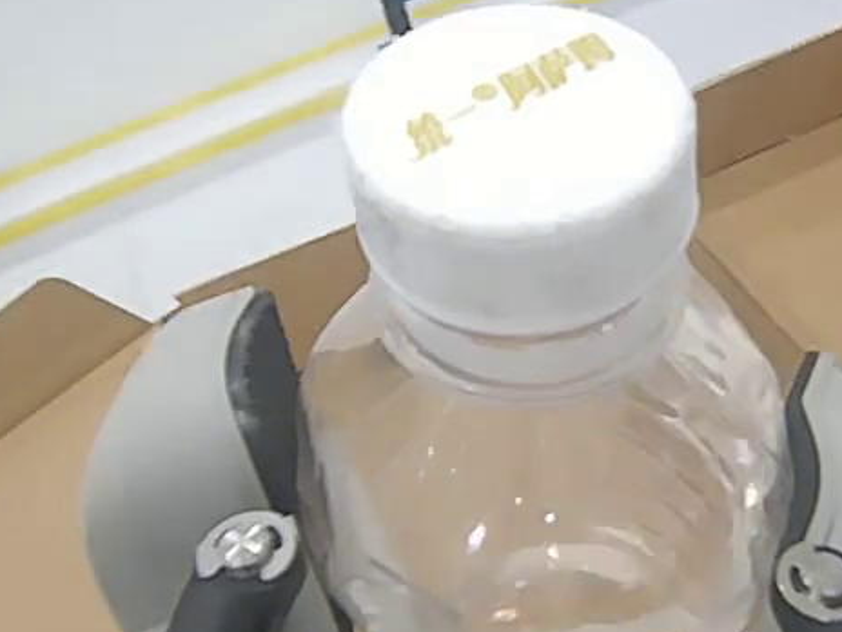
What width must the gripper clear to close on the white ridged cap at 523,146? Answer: About 1.3 in.
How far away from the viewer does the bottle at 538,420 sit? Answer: About 3.9 in.
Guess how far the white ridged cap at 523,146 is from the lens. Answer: About 3.3 in.
